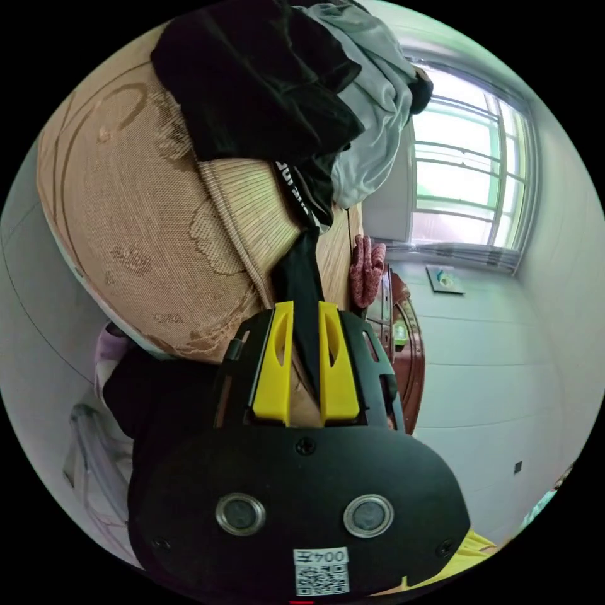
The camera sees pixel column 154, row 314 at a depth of 0.142 metres.
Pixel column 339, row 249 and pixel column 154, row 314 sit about 0.628 metres from each other.
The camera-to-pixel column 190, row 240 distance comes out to 0.119 metres.
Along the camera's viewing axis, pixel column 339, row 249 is 0.652 metres out.
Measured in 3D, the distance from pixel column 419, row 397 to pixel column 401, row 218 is 2.212 metres.
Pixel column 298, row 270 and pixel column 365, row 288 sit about 0.815 metres from each other.
